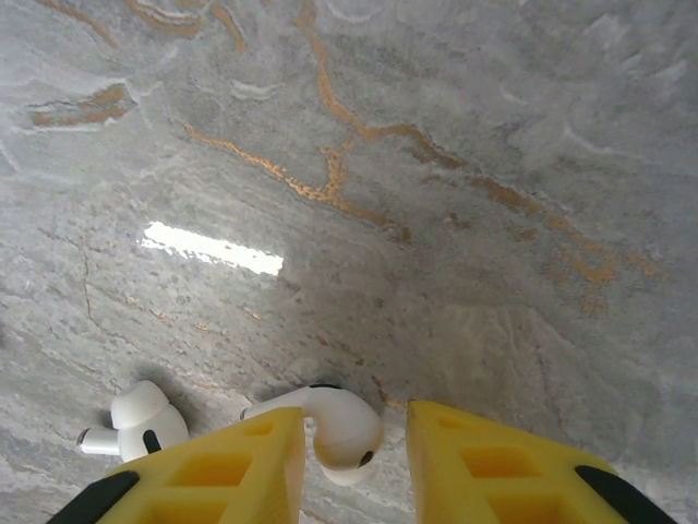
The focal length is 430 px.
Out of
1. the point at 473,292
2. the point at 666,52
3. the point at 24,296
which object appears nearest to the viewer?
the point at 666,52

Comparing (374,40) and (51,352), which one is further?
(51,352)

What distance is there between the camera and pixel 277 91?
2.96 inches

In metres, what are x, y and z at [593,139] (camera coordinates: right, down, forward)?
(0.039, -0.020, 0.068)

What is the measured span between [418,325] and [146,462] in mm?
54

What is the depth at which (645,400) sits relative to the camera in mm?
84

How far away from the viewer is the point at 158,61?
0.077 m

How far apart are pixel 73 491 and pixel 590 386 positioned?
5.96 inches

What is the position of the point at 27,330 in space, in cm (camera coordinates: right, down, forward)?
(-8.4, 1.8, 11.0)

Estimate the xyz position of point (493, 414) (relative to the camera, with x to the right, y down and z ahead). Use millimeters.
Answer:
(31, 33, 92)

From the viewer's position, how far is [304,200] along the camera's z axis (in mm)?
82

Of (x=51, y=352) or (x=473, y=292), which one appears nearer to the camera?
(x=473, y=292)

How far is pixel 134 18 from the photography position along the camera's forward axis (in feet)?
0.246

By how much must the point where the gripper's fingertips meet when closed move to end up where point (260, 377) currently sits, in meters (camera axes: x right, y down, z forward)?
(-0.023, -0.008, 0.007)

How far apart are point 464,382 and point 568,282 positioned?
3.0cm

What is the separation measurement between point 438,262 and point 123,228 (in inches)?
2.66

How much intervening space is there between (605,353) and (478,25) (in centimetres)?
6.4

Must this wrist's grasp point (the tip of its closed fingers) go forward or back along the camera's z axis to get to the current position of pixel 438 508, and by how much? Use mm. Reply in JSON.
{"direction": "back", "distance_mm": 28}

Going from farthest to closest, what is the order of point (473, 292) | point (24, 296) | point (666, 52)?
1. point (24, 296)
2. point (473, 292)
3. point (666, 52)

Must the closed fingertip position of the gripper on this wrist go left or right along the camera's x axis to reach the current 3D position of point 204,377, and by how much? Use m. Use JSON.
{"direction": "left", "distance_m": 0.037}

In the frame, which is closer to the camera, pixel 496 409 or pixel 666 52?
pixel 666 52

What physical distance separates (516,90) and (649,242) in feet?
0.115

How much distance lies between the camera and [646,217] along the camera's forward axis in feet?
0.234

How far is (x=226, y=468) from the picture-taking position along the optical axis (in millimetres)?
72

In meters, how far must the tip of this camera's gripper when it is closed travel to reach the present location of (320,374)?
0.013

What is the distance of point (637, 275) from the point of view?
7.5 centimetres

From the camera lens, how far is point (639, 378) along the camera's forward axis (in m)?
0.082
